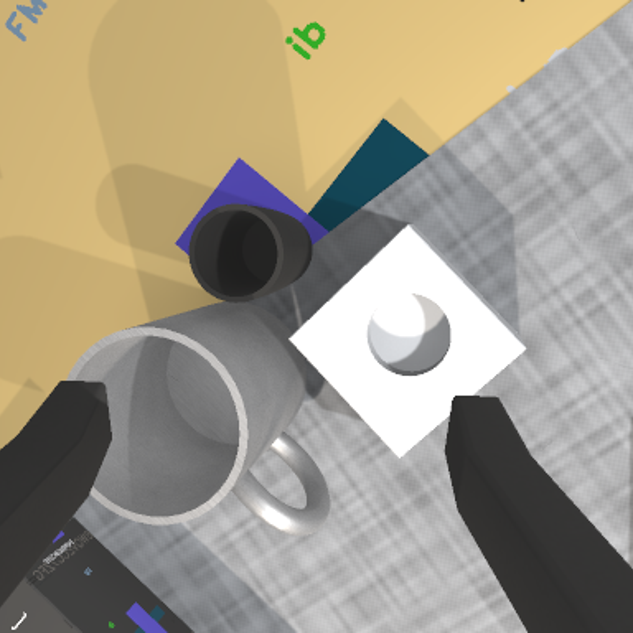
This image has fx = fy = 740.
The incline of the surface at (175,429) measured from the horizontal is 90°.
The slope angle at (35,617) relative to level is 0°.
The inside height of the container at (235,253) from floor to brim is 0.06 metres.
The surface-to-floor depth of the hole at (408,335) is 0.01 metres.
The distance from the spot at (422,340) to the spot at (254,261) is 0.09 metres.
